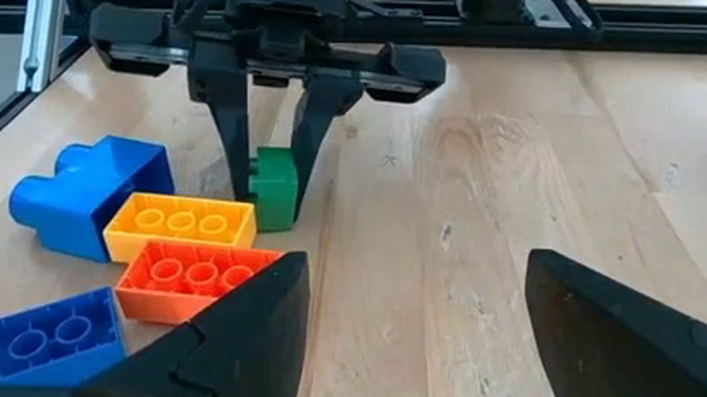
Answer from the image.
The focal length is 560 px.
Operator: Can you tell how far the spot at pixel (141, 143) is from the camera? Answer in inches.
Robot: 12.1 in
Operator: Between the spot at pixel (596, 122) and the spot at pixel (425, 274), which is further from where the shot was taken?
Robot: the spot at pixel (596, 122)
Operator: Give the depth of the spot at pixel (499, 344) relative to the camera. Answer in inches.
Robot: 9.5 in
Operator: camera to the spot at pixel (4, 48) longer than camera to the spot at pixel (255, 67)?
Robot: yes
